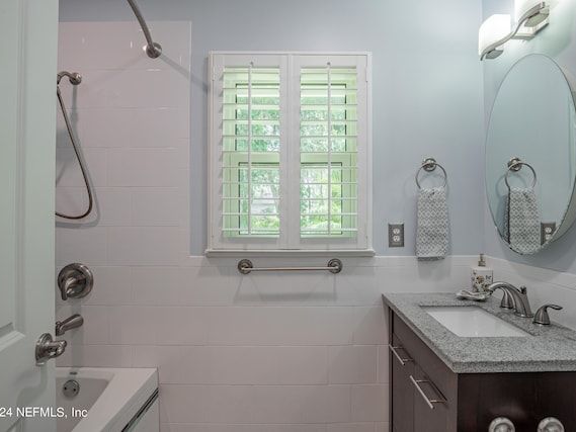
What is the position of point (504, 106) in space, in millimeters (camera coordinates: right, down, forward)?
(931, -469, 1322)

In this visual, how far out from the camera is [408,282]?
4.98 ft

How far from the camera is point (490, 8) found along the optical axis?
4.80 ft

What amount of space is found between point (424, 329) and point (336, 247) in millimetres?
566

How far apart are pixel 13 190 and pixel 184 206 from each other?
843 mm

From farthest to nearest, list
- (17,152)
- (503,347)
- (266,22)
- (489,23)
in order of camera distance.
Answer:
(266,22) > (489,23) > (503,347) > (17,152)

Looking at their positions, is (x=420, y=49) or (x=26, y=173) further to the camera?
(x=420, y=49)

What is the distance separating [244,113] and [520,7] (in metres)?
1.20

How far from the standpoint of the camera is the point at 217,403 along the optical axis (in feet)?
5.03

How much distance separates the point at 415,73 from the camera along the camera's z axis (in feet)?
5.01

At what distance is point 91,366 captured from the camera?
5.11 ft

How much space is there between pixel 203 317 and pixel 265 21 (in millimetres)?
1471

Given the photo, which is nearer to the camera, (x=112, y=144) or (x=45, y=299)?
(x=45, y=299)

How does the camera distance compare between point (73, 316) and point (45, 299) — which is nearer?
point (45, 299)

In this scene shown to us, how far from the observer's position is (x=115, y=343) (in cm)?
155

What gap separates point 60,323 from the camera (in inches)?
53.6

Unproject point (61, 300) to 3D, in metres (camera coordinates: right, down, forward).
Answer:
(-1.09, 0.41, 1.56)

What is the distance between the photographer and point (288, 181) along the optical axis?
1497 mm

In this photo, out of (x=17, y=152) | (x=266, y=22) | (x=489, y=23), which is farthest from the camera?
(x=266, y=22)

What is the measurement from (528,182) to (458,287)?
23.3 inches

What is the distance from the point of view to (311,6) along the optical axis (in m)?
1.54

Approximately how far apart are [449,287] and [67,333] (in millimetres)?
1868

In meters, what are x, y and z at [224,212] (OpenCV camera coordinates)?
(-0.30, -0.01, 1.52)
